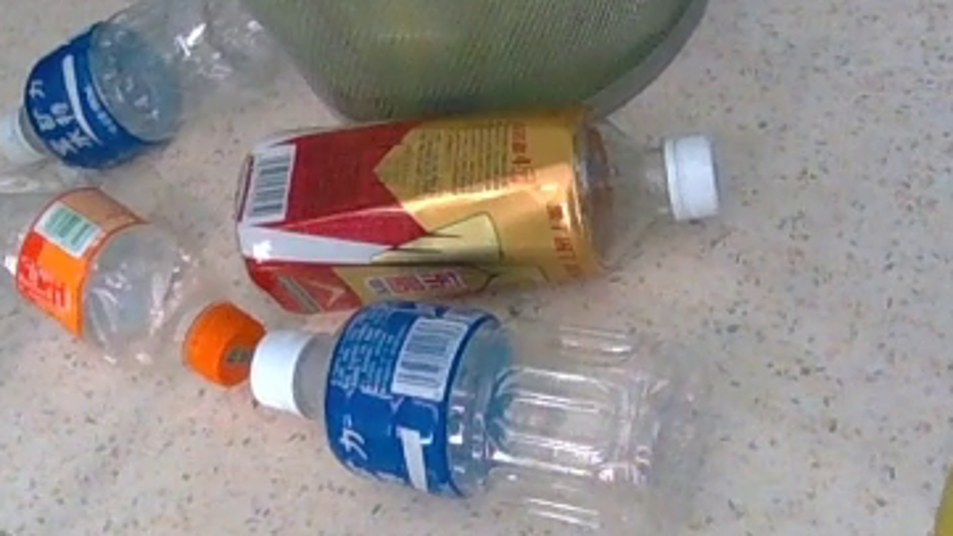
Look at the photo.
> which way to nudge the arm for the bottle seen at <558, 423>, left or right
Hmm, right.
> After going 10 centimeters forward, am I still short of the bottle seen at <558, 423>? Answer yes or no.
yes
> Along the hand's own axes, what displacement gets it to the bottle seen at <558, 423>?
You'd move 5.1 centimeters to the right, 18.5 centimeters down and 21.1 centimeters forward.
